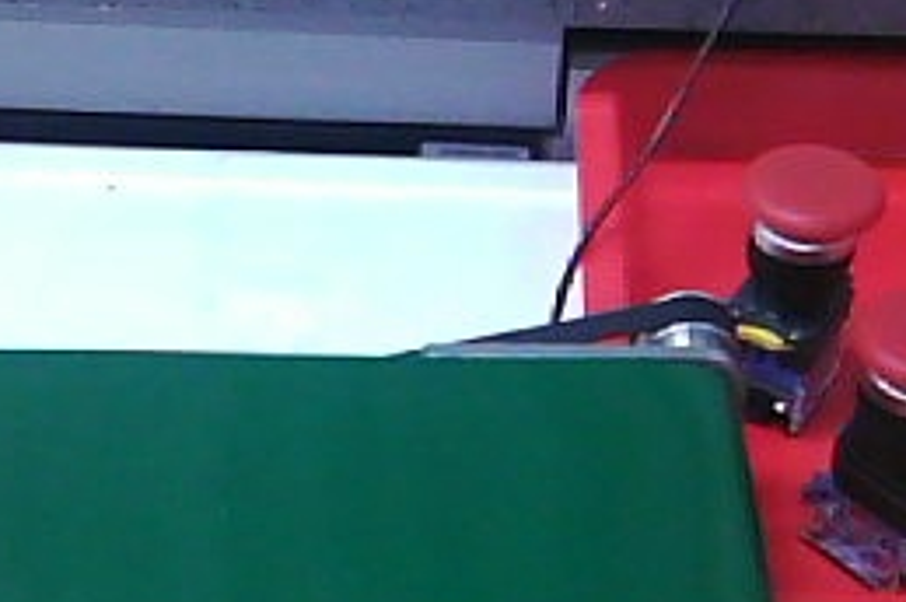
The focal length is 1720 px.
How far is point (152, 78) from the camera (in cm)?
59.3
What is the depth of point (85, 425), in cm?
40.4
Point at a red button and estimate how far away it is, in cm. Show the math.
Position in the image: (813, 194)
Opposite edges: (746, 194), (883, 194)
Size in pixels = 883 - 746 = 137 px
Physical size ≈ 3.5 cm
Distance from the camera = focal length · physical size / size in pixels = 1720 · 3.5 / 137 = 43.9 cm
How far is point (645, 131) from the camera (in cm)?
57.7
